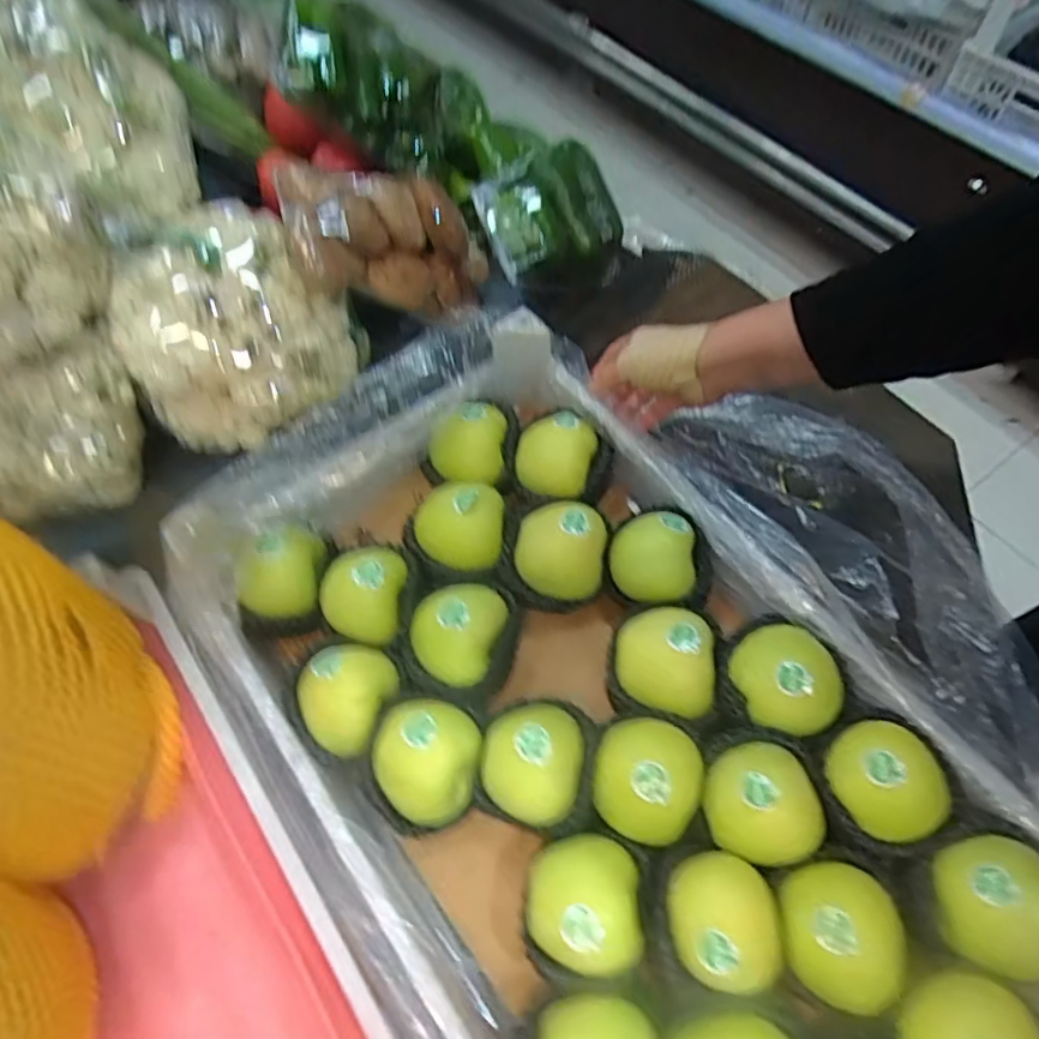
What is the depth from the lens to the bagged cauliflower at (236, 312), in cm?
56.3
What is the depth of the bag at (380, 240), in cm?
58.8
